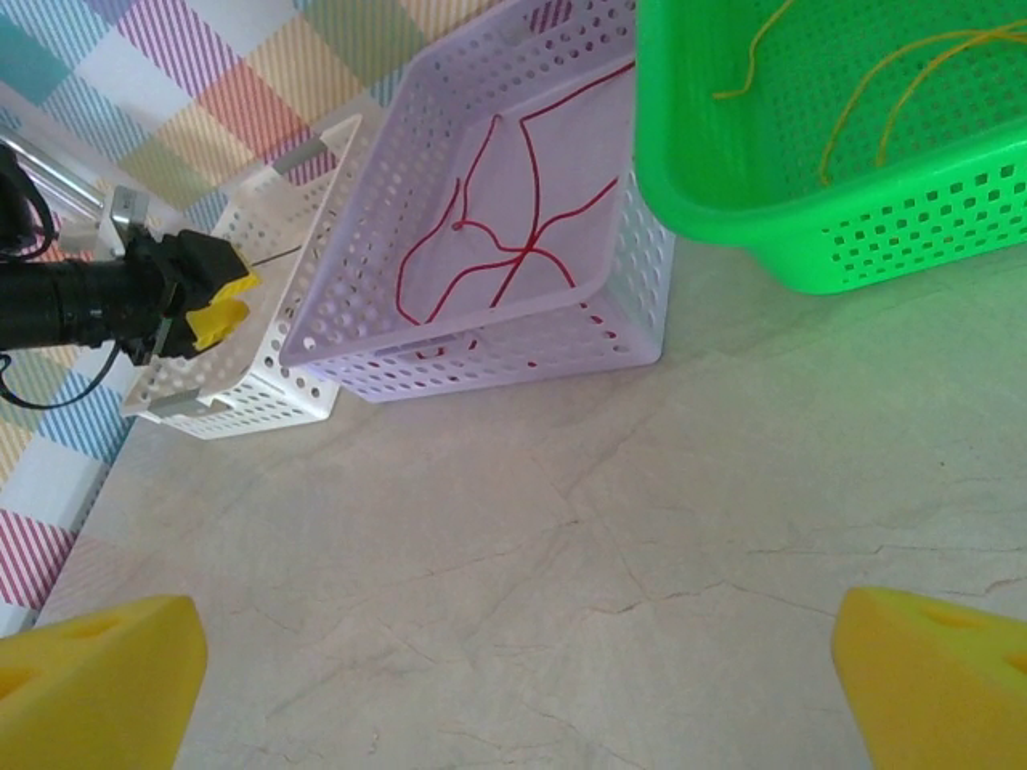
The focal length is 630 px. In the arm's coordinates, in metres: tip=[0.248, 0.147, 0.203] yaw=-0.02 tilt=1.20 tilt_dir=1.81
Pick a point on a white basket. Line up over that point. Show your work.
White basket: at (233, 392)
Going straight down, the gripper lands at: (819, 768)
Gap right in the picture ≈ -0.324 m
Gap up in the picture ≈ 0.256 m
Picture right, in the arm's axes = (cos(yaw), sin(yaw)) = (cos(-0.02), sin(-0.02)) = (1.000, -0.020)
Picture up, in the arm's axes = (-sin(yaw), cos(yaw)) = (0.020, 1.000)
Move = gap right × picture right + gap up × picture up = -0.324 × (1.000, -0.020) + 0.256 × (0.020, 1.000) = (-0.319, 0.262) m
Target = tip + move = (0.248, 0.147) + (-0.319, 0.262) = (-0.071, 0.409) m
Distance to move = √((-0.319)² + 0.262²) = 0.413 m
Lined up before the move (within 0.02 m)? 0.413 ≥ 0.02, so no
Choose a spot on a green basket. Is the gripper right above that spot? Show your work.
Green basket: at (729, 167)
Going straight down, the gripper lands at: (819, 768)
Gap right in the picture ≈ 0.042 m, after correcting for the viewing angle (in raw pixels, the point is left of the landing spot)
Gap up in the picture ≈ 0.276 m
Picture right, in the arm's axes = (cos(yaw), sin(yaw)) = (cos(-0.02), sin(-0.02)) = (1.000, -0.020)
Picture up, in the arm's axes = (-sin(yaw), cos(yaw)) = (0.020, 1.000)
Move = gap right × picture right + gap up × picture up = 0.042 × (1.000, -0.020) + 0.276 × (0.020, 1.000) = (0.048, 0.275) m
Target = tip + move = (0.248, 0.147) + (0.048, 0.275) = (0.296, 0.422) m
Distance to move = √(0.048² + 0.275²) = 0.279 m
Lined up (within 0.02 m)? 0.279 ≥ 0.02, so no
